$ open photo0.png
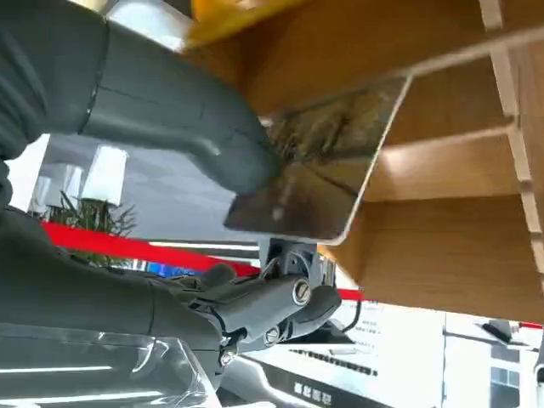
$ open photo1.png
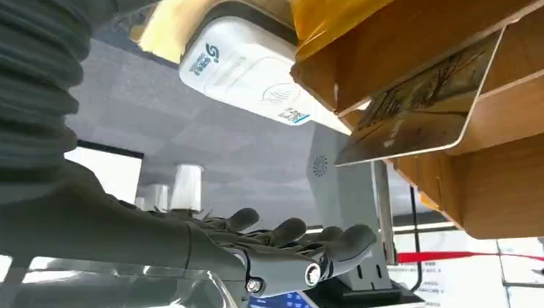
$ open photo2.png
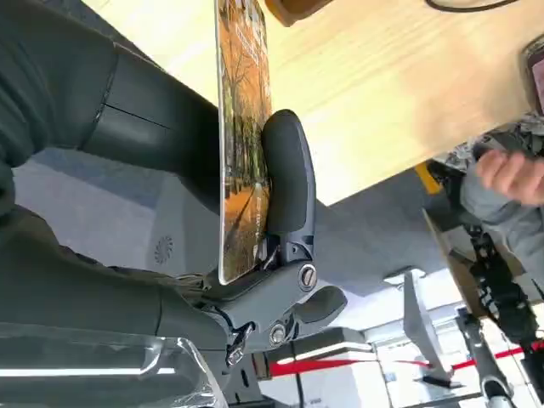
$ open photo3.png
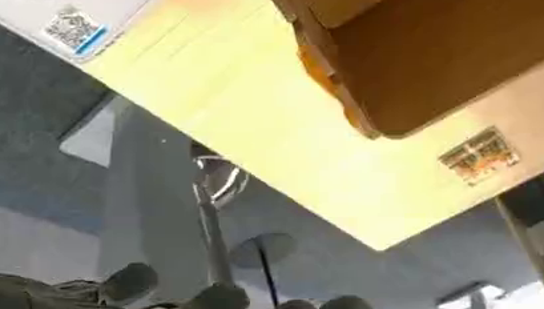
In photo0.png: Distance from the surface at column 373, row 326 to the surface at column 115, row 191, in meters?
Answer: I'd say 3.7 m.
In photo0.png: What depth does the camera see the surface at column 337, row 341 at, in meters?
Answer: That's 1.2 m.
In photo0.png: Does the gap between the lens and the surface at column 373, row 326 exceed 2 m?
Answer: Yes.
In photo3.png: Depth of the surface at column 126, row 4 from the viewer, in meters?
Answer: It's about 0.3 m away.
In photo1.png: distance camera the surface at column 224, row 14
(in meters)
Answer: Around 0.2 m.
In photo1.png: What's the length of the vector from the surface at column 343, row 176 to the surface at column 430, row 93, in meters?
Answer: Somewhere around 1.1 m.
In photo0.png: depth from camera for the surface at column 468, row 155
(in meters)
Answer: About 0.2 m.
